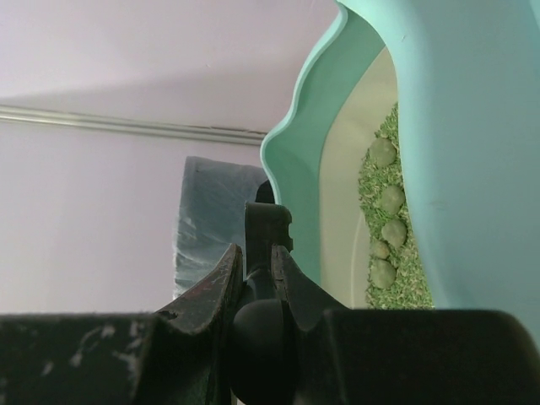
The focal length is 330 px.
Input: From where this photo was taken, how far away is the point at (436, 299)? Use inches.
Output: 5.1 in
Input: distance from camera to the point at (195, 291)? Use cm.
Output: 9.2 cm
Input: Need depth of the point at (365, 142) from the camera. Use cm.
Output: 43.4 cm
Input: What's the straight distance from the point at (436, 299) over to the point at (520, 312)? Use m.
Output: 0.027 m
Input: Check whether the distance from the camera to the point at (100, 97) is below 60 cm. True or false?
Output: false
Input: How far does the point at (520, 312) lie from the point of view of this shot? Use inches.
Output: 4.6 in
